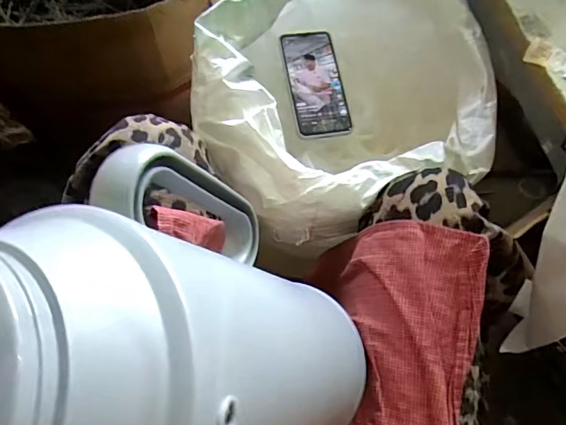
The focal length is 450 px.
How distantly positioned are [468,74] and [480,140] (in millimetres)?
90

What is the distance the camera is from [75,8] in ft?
3.238

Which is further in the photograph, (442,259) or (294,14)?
(294,14)

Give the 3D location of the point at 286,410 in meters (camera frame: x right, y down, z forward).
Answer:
(0.002, 0.134, 0.303)

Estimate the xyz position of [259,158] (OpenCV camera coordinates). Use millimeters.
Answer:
(-26, -60, 494)

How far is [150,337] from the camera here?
0.157m

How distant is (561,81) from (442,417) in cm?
35.3

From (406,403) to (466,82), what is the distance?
0.393m

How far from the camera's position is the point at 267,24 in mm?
539

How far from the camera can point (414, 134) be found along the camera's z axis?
1.988ft

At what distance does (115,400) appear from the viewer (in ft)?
0.469

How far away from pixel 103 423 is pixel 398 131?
0.553 meters

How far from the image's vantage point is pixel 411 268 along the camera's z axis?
416 mm

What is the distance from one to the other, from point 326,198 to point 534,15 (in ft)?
1.002

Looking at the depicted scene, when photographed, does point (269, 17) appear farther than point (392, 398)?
Yes

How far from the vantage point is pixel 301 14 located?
0.611 metres

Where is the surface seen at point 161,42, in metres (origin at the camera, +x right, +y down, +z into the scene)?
(-0.185, -0.257, 0.679)

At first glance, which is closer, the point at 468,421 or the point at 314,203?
the point at 468,421

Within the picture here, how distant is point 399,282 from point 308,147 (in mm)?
238

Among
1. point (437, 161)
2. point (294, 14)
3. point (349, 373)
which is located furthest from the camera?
point (294, 14)

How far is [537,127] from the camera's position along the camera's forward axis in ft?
1.631

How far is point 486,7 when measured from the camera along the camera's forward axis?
1.714ft

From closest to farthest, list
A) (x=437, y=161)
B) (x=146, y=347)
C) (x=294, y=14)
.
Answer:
(x=146, y=347) < (x=437, y=161) < (x=294, y=14)
